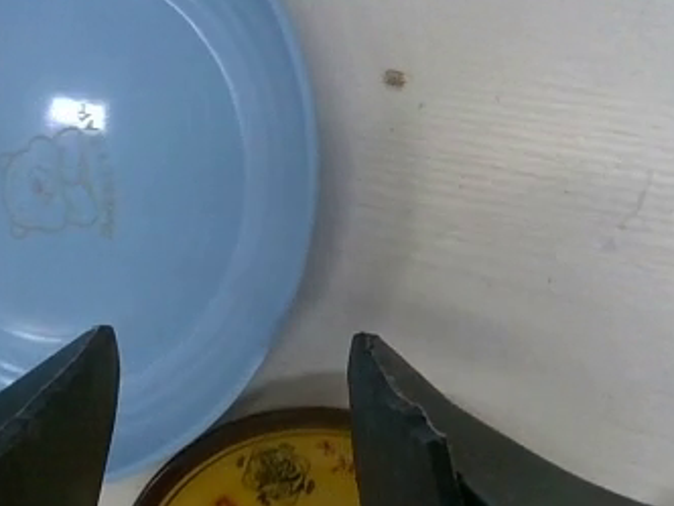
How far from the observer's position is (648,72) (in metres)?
0.220

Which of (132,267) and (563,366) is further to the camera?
(132,267)

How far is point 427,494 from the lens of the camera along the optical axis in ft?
0.267

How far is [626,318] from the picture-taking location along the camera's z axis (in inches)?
8.80

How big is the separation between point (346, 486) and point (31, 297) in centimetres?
12.5

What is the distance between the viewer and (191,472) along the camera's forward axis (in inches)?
9.50

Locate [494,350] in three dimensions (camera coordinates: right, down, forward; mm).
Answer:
(45, 28, 232)

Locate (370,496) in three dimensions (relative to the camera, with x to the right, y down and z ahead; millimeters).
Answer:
(5, 37, 121)

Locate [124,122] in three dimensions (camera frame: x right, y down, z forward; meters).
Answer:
(-0.070, -0.043, 0.257)

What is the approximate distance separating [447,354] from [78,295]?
4.89 inches

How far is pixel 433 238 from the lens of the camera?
0.771ft

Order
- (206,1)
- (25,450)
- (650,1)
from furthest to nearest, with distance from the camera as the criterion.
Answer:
(206,1) > (650,1) > (25,450)

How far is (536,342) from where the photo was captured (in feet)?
0.752

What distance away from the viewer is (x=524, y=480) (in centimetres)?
8.2

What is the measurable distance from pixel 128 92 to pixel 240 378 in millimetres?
102

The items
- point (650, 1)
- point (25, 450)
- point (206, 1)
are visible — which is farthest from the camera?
point (206, 1)

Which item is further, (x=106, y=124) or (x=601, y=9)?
(x=106, y=124)

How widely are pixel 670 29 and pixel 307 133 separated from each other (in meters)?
0.100

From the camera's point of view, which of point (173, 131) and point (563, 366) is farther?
point (173, 131)

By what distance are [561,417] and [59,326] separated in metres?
0.164

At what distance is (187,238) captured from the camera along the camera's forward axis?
0.253m

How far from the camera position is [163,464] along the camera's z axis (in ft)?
0.843

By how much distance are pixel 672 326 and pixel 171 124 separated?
15.9cm
